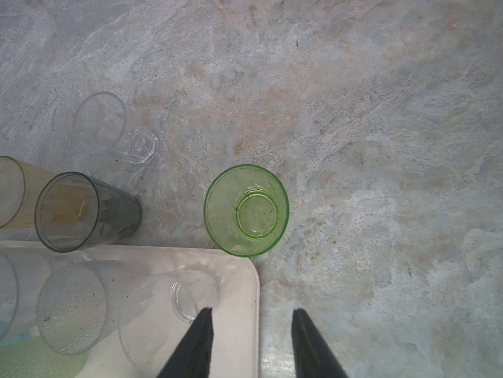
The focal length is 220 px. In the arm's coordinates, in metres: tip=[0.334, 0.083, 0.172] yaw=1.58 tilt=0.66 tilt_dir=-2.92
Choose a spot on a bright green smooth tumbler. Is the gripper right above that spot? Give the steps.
Bright green smooth tumbler: pixel (246, 202)
Where the gripper would land: (273, 268)
Error right in the picture: about -0.031 m
Error up in the picture: about 0.072 m
Picture right, in the arm's axes = (cos(yaw), sin(yaw)) = (cos(1.58), sin(1.58)) = (-0.009, 1.000)
Picture up, in the arm's axes = (-sin(yaw), cos(yaw)) = (-1.000, -0.009)
Move = error right * picture right + error up * picture up = -0.031 * (-0.009, 1.000) + 0.072 * (-1.000, -0.009) = (-0.072, -0.032) m
New position = tip + move = (0.334, 0.083) + (-0.072, -0.032) = (0.262, 0.051) m
Distance to move = sqrt((-0.072)^2 + (-0.032)^2) = 0.079 m
Lined up (within 0.02 m)? 0.079 >= 0.02, so no
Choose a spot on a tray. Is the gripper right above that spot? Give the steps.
Tray: pixel (109, 370)
Where the gripper would land: (273, 268)
Error right in the picture: about -0.200 m
Error up in the picture: about -0.115 m
Picture right, in the arm's axes = (cos(yaw), sin(yaw)) = (cos(1.58), sin(1.58)) = (-0.009, 1.000)
Picture up, in the arm's axes = (-sin(yaw), cos(yaw)) = (-1.000, -0.009)
Move = error right * picture right + error up * picture up = -0.200 * (-0.009, 1.000) + (-0.115) * (-1.000, -0.009) = (0.117, -0.199) m
New position = tip + move = (0.334, 0.083) + (0.117, -0.199) = (0.451, -0.116) m
Distance to move = sqrt(0.117^2 + (-0.199)^2) = 0.231 m
Lined up (within 0.02 m)? 0.231 >= 0.02, so no
